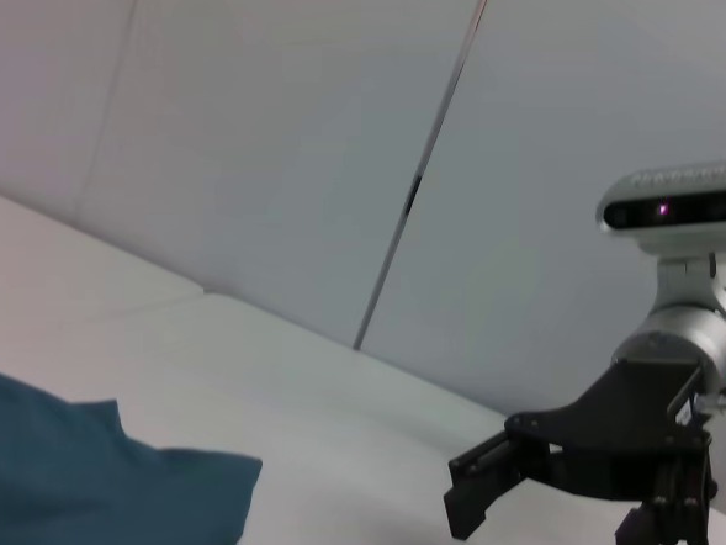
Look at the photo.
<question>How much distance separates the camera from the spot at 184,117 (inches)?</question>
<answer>34.6</answer>
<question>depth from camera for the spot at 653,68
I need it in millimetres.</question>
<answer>733</answer>
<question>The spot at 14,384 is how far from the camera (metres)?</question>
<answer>0.491</answer>
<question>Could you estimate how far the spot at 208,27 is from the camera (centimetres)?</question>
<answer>86.0</answer>
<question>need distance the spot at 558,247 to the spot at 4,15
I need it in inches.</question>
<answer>28.5</answer>
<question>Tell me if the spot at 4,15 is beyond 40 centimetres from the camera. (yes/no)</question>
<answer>yes</answer>
